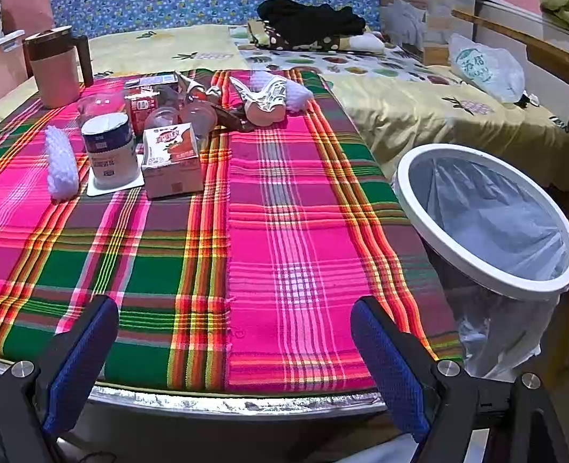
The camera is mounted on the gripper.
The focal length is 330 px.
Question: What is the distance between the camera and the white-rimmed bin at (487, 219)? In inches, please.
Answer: 15.8

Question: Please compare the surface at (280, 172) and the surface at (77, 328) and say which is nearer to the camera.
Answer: surface at (77, 328)

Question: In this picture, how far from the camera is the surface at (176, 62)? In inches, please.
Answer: 34.7

